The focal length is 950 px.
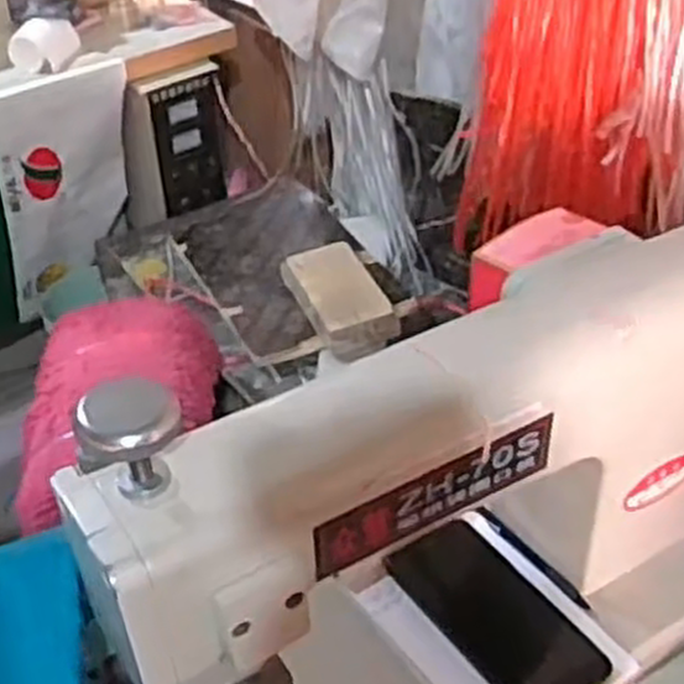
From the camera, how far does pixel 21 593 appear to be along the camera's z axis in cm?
50.6

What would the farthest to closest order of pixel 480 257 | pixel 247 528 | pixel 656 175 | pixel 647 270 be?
1. pixel 656 175
2. pixel 480 257
3. pixel 647 270
4. pixel 247 528

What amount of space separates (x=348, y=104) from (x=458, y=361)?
1183 mm

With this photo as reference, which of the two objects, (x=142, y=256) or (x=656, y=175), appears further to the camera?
(x=142, y=256)

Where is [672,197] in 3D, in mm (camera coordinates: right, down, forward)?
(369, -159, 1134)

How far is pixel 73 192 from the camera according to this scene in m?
1.76

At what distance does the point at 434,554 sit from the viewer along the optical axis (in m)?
0.79

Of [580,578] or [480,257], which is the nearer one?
[580,578]

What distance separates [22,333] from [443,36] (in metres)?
0.99

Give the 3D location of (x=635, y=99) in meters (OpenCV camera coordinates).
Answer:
(0.314, -0.258, 1.099)

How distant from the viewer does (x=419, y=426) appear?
0.51 m

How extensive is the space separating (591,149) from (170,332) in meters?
0.59

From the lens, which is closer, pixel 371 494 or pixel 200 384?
pixel 371 494

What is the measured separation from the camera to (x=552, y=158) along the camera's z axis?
45.75 inches

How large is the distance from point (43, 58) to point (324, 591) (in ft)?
4.12

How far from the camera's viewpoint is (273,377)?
146.5cm

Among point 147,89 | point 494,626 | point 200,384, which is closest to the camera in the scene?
point 494,626

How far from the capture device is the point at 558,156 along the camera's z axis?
3.794ft

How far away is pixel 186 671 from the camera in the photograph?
491 mm

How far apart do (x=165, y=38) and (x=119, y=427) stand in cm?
144.1

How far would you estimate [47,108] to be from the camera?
165.5 cm

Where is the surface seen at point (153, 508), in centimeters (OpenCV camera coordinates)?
(-9.4, 8.4, 46.6)

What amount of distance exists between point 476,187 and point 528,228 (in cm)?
26.8
